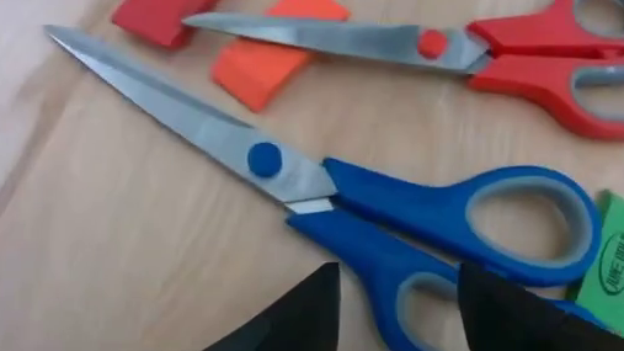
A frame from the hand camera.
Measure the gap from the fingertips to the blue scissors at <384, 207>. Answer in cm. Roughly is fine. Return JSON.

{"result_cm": 2}

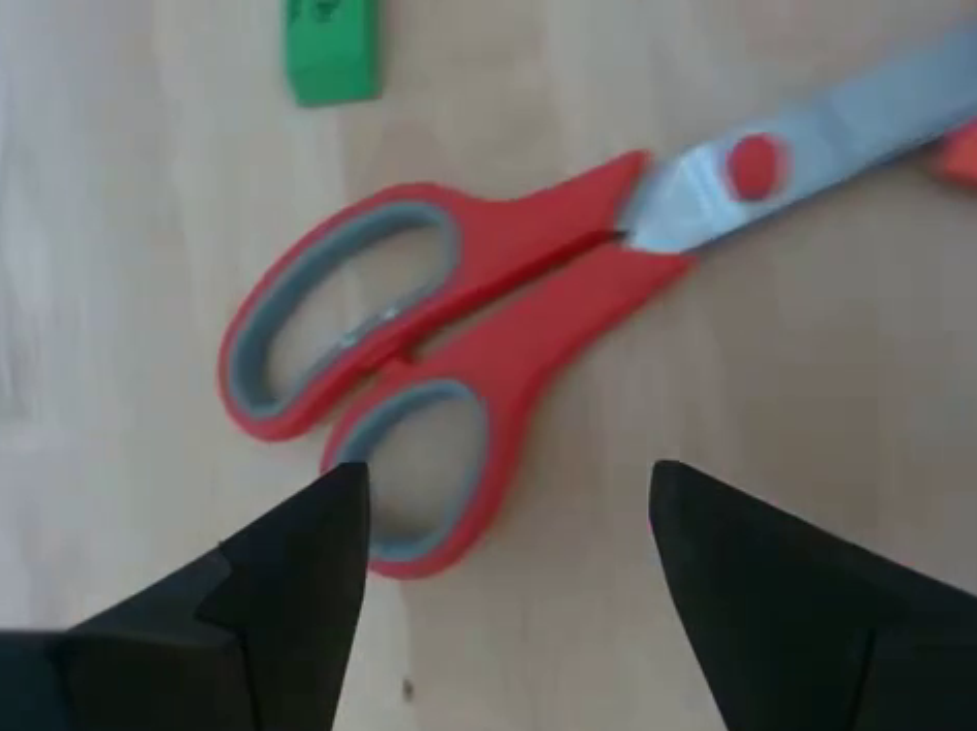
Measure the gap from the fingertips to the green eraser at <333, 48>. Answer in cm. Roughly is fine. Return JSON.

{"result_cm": 10}

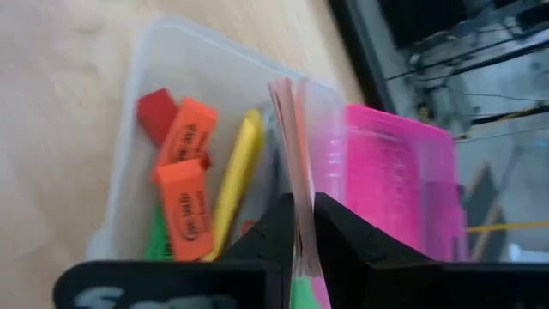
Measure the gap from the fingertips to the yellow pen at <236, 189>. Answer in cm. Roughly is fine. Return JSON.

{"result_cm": 6}

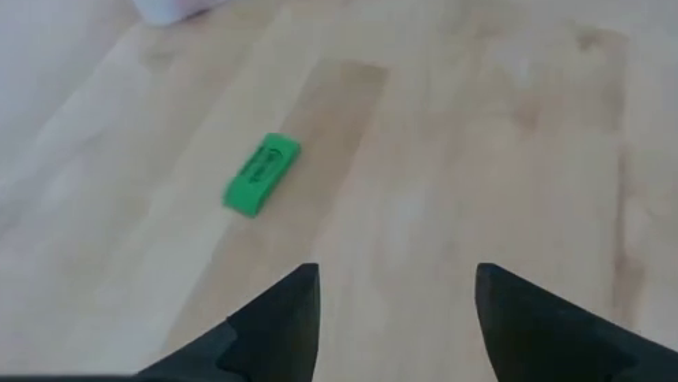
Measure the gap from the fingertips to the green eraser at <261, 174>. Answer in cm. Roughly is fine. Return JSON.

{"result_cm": 14}

